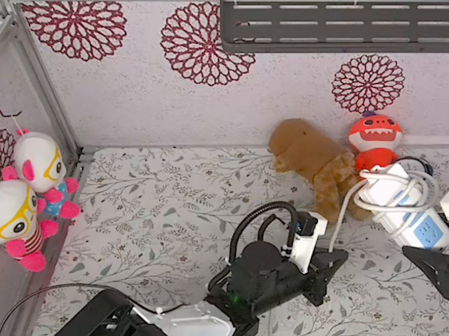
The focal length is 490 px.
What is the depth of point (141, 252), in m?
1.05
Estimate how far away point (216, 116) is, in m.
1.20
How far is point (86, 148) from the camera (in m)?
1.27
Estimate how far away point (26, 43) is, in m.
1.02
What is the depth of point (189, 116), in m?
1.21
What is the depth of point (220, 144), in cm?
125.5
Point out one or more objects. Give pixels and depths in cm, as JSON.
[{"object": "white plush red striped shirt", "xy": [6, 214], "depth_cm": 86.0}, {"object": "white plush blue dotted shirt", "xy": [40, 166], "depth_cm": 96.0}]
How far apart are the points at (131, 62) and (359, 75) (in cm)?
51.6
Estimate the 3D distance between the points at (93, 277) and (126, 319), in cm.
52.8
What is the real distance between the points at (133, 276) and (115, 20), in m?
0.53
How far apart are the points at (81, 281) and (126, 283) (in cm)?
9.7
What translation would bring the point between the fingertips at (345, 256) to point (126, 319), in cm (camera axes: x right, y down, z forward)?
-27.6, 2.9, -32.1
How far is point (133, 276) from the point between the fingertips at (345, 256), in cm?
45.5
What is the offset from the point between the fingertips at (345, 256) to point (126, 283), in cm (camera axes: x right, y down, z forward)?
-42.7, 7.3, 14.6
